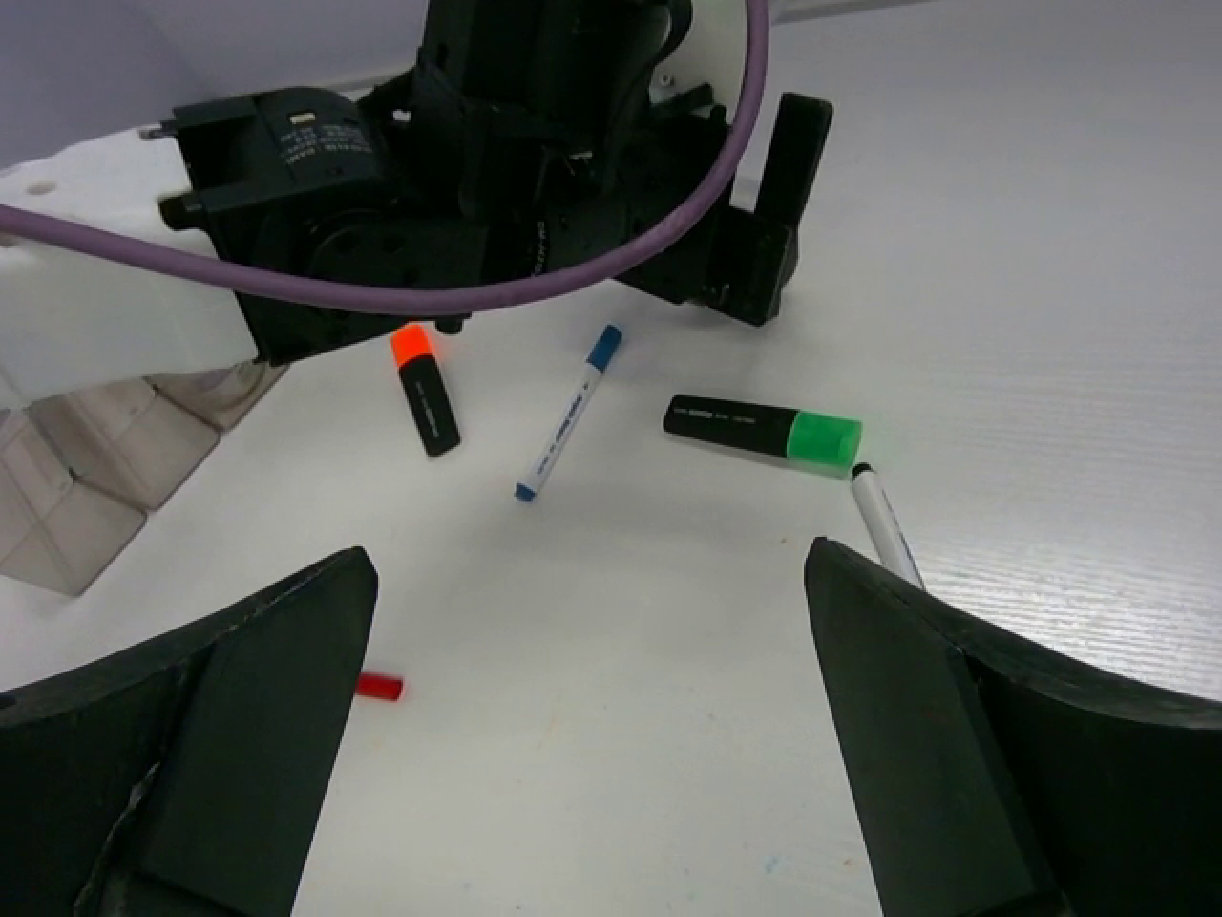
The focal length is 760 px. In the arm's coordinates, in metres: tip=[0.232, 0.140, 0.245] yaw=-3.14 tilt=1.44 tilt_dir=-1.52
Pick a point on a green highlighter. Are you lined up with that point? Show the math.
Green highlighter: at (791, 434)
Spot straight below the gripper: (781, 763)
Gap right in the picture ≈ 0.027 m
Gap up in the picture ≈ 0.151 m
Picture right, in the arm's axes = (cos(yaw), sin(yaw)) = (cos(-3.14), sin(-3.14)) = (-1.000, -0.002)
Picture up, in the arm's axes = (-sin(yaw), cos(yaw)) = (0.002, -1.000)
Move = gap right * picture right + gap up * picture up = 0.027 * (-1.000, -0.002) + 0.151 * (0.002, -1.000) = (-0.027, -0.151) m
Goal = tip + move = (0.232, 0.140) + (-0.027, -0.151) = (0.205, -0.011) m
Distance to move = sqrt((-0.027)^2 + (-0.151)^2) = 0.153 m
Lined up (within 0.02 m)? 0.153 >= 0.02, so no
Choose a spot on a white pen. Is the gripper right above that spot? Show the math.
White pen: at (596, 363)
Spot straight below the gripper: (781, 763)
Gap right in the picture ≈ -0.082 m
Gap up in the picture ≈ 0.232 m
Picture right, in the arm's axes = (cos(yaw), sin(yaw)) = (cos(-3.14), sin(-3.14)) = (-1.000, -0.002)
Picture up, in the arm's axes = (-sin(yaw), cos(yaw)) = (0.002, -1.000)
Move = gap right * picture right + gap up * picture up = -0.082 * (-1.000, -0.002) + 0.232 * (0.002, -1.000) = (0.082, -0.232) m
Goal = tip + move = (0.232, 0.140) + (0.082, -0.232) = (0.314, -0.092) m
Distance to move = sqrt(0.082^2 + (-0.232)^2) = 0.246 m
Lined up (within 0.02 m)? 0.246 >= 0.02, so no
